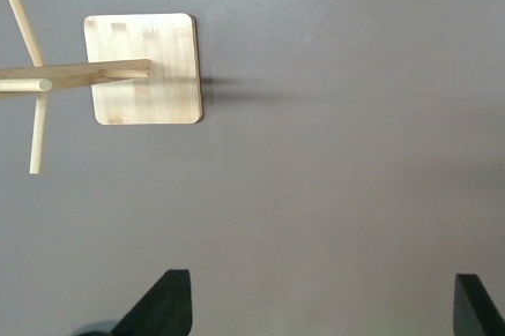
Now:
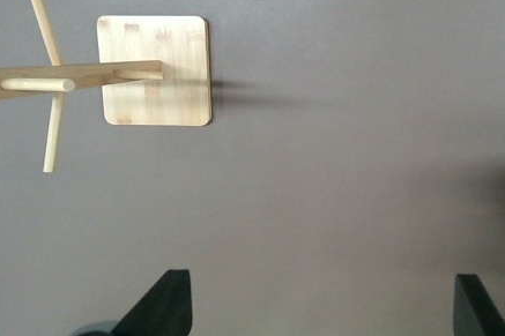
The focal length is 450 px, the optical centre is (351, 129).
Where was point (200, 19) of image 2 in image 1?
[187, 16]
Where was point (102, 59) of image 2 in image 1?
[90, 59]
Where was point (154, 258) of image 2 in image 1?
[150, 257]
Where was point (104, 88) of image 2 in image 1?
[94, 88]
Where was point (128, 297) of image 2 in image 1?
[126, 297]
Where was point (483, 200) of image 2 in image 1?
[478, 189]
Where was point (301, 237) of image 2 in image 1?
[296, 232]
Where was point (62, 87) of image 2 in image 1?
[39, 87]
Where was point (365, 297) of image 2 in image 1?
[363, 290]
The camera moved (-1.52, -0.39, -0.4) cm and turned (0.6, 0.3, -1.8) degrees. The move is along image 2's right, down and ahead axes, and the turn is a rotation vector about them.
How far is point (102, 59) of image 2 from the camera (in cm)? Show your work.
Match in image 1: (90, 59)
Lens distortion: small
Corrected for the turn = (90, 59) rotated by (-0.6, -0.3, 1.8) degrees = (90, 55)
Parallax in x = 90 - 102 = -12 px
Pixels from centre = 90 - 351 = -261 px
Depth = (focal length × move right - pixels from centre × move ahead) / parallax = (450 × (-1.52) - (-261) × (-0.4)) / (-12) = (-684 - 104.4) / (-12) = -788.4 / (-12) = 65.7 cm
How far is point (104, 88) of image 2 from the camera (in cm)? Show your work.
Match in image 1: (94, 88)
Lens distortion: small
Corrected for the turn = (94, 88) rotated by (-0.6, -0.3, 1.8) degrees = (92, 85)
Parallax in x = 92 - 104 = -12 px
Pixels from centre = 92 - 351 = -259 px
Depth = (focal length × move right - pixels from centre × move ahead) / parallax = (450 × (-1.52) - (-259) × (-0.4)) / (-12) = (-684 - 103.6) / (-12) = -787.6 / (-12) = 65.6 cm
